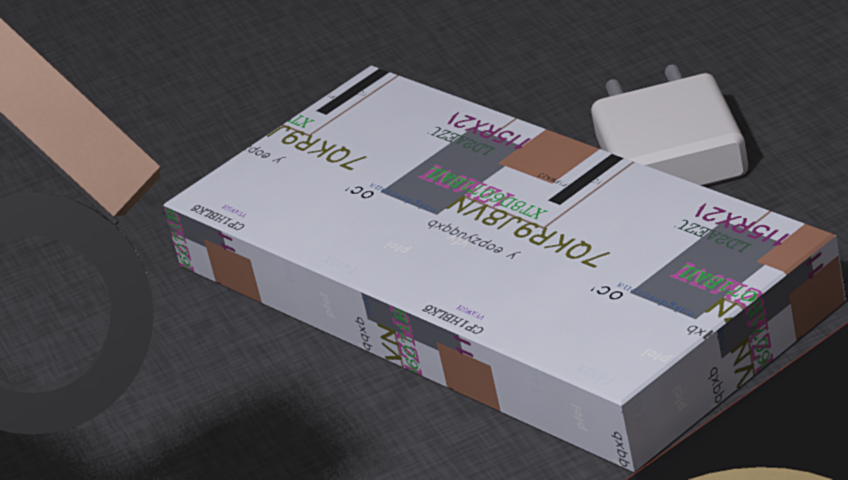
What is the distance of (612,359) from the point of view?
82.4cm

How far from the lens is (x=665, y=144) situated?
921 mm

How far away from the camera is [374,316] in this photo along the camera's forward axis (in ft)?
2.88

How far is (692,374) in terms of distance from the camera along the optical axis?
2.710ft

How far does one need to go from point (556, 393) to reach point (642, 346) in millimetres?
26

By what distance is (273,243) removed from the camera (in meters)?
0.90

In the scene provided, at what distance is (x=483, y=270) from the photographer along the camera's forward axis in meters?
0.87

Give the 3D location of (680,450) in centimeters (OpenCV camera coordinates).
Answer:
(6.7, 5.5, 81.2)

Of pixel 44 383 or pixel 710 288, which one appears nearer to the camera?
pixel 710 288

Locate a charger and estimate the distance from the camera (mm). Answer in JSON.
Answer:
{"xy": [673, 128], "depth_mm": 928}

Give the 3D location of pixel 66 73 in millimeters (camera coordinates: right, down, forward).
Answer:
(-121, -57, 1060)

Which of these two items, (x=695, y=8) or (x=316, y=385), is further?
(x=695, y=8)

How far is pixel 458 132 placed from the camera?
934mm

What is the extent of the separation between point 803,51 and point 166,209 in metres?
0.21

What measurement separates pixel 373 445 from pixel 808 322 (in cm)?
12.4

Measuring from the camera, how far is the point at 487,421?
85.2cm

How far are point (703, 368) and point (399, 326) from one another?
91 mm

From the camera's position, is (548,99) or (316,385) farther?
(548,99)
